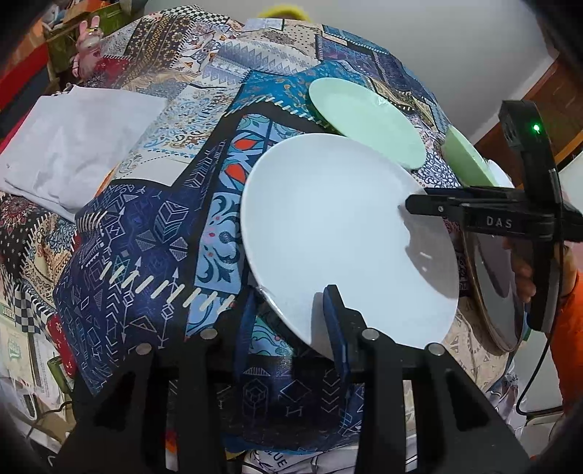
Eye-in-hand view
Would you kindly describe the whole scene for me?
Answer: A large white oval dish rests on a patterned patchwork cloth, with a pale green dish behind it and a dark, shiny round item to the right. Black gripper fingers reach in from the bottom edge, and another black robotic gripper comes in from the right. A folded white cloth lies on the left side.
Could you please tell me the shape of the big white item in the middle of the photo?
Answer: Oval
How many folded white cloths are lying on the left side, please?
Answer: One
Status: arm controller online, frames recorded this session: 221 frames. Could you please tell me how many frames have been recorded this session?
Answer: This session has recorded 221 frames.
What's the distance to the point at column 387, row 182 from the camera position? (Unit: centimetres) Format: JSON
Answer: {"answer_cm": 19.6}
